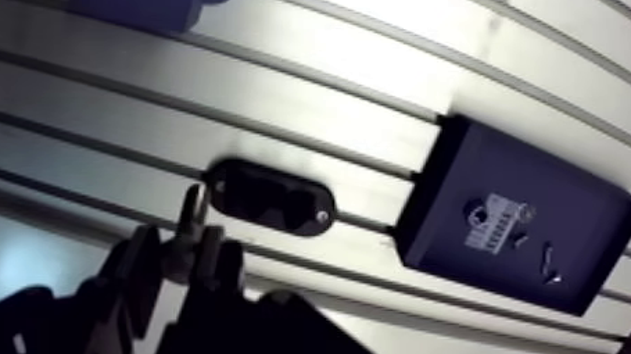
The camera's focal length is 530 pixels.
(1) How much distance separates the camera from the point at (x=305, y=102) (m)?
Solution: About 0.390 m.
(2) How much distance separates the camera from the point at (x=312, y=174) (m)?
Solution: About 0.412 m.
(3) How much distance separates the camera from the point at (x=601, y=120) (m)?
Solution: About 0.420 m.
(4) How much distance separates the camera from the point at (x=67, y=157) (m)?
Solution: About 0.388 m.
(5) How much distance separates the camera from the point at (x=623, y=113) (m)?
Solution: About 0.413 m.
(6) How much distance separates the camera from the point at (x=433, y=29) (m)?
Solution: About 0.375 m.
